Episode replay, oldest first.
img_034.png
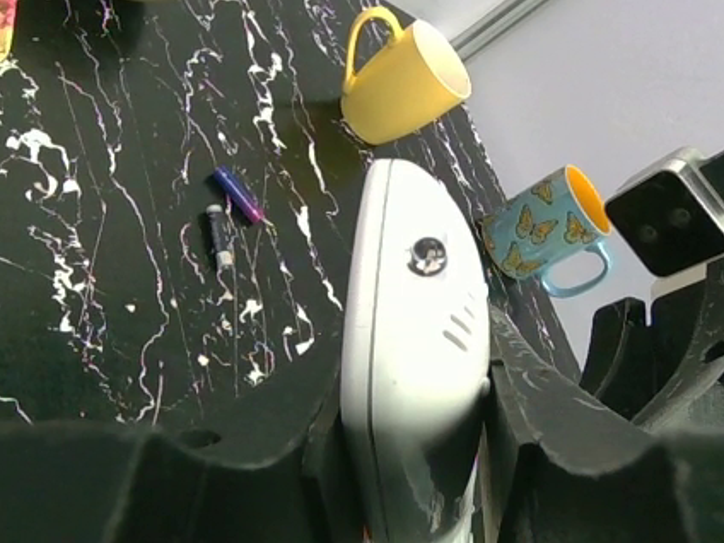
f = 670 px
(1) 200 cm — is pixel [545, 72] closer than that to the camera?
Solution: yes
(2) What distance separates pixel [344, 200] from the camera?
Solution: Looks like 55.7 cm.
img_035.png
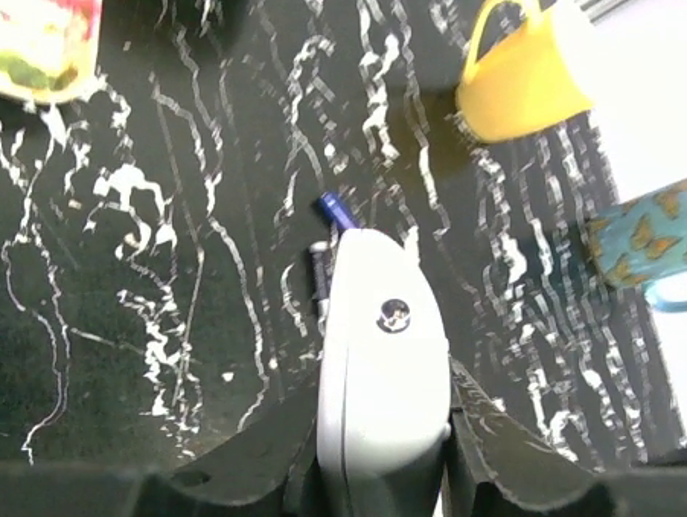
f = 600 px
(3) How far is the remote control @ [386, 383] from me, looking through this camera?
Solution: 8.7 cm.
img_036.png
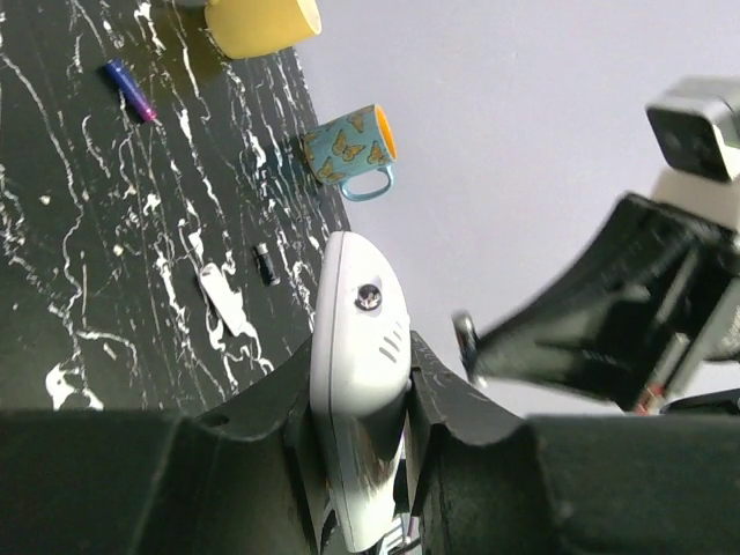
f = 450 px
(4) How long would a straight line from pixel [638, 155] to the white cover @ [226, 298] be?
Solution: Approximately 66.2 cm.
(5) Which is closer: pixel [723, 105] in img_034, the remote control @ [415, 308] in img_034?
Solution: The remote control @ [415, 308] in img_034 is closest.
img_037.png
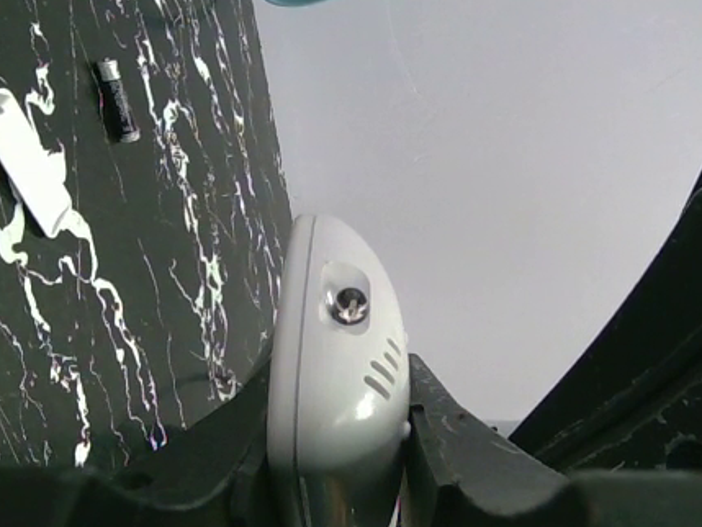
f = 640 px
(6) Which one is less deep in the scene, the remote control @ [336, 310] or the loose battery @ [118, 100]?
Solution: I'd say the remote control.
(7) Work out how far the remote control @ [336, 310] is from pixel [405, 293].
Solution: Estimated: 69.8 cm.
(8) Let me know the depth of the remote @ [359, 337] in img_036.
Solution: Around 8.8 cm.
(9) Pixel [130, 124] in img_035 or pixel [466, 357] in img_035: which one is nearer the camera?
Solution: Looks like pixel [130, 124] in img_035.
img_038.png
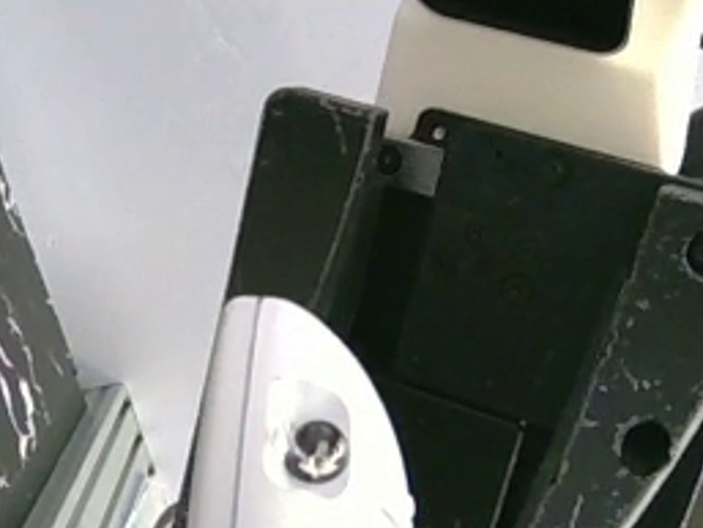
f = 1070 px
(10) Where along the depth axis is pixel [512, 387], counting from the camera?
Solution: Roughly 20.0 cm.
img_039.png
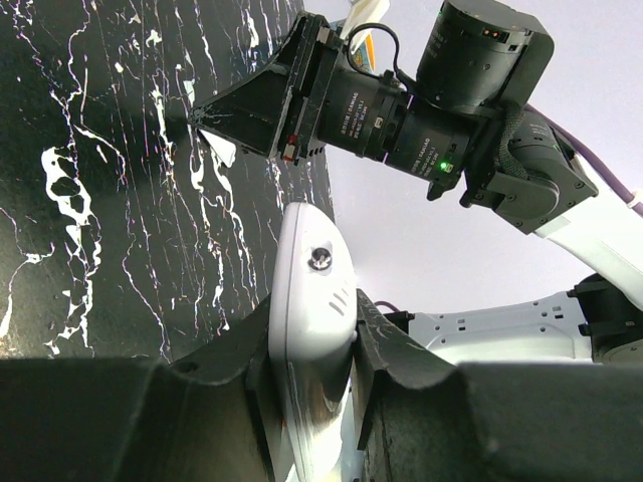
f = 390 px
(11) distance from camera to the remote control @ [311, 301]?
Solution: 8.7 cm from the camera.
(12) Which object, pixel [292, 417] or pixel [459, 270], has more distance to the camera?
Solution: The more distant is pixel [459, 270].
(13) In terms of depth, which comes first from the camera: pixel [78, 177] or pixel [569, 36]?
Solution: Pixel [78, 177], it seems.
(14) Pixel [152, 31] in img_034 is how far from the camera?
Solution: The camera is 47.6 cm from pixel [152, 31] in img_034.
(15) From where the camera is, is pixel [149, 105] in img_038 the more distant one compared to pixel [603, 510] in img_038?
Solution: yes
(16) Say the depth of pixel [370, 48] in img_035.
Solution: Pixel [370, 48] in img_035 sits about 44.5 cm away.
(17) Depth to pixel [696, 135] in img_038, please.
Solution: The camera is 26.1 cm from pixel [696, 135] in img_038.
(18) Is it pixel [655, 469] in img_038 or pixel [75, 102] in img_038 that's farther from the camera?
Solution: Probably pixel [75, 102] in img_038.
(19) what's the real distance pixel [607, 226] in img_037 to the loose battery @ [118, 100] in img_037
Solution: Roughly 56.6 cm.
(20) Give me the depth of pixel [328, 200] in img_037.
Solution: That's 75.3 cm.
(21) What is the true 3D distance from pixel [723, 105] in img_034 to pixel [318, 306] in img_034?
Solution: roughly 55.8 cm
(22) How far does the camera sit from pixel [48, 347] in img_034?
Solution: Roughly 32.5 cm.
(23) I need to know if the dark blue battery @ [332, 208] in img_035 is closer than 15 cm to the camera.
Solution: no
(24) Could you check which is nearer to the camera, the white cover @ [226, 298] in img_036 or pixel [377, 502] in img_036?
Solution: Going with pixel [377, 502] in img_036.
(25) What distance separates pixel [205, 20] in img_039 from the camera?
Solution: Depth: 36.8 cm.
